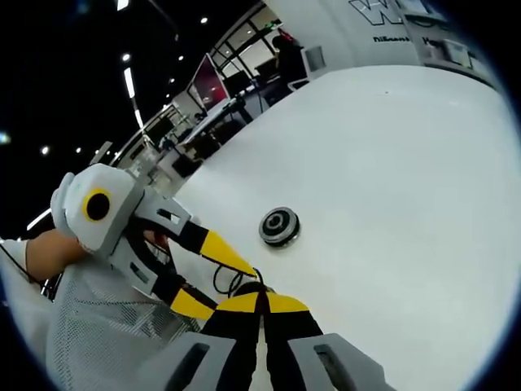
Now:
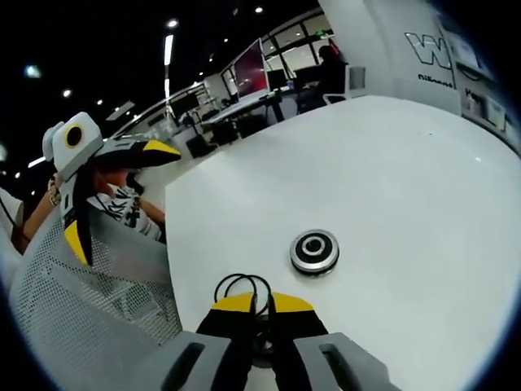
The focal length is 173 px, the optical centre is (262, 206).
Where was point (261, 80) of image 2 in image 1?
[220, 90]
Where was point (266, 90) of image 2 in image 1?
[227, 99]
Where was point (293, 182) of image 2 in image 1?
[260, 175]
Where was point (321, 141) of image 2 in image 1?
[282, 131]
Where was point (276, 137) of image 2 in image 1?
[245, 139]
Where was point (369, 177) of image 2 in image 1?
[325, 150]
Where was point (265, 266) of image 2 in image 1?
[246, 249]
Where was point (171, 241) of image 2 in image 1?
[174, 253]
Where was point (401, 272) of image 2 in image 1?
[362, 225]
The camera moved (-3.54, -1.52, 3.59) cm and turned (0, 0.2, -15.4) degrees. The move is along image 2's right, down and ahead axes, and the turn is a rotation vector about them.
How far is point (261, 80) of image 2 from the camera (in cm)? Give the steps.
Match in image 1: (220, 90)
Lens distortion: too large to triangulate
Depth by eye: about 47.5 cm
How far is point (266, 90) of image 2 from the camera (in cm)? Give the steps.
Match in image 1: (227, 99)
Lens distortion: too large to triangulate
Depth by eye: about 47.9 cm
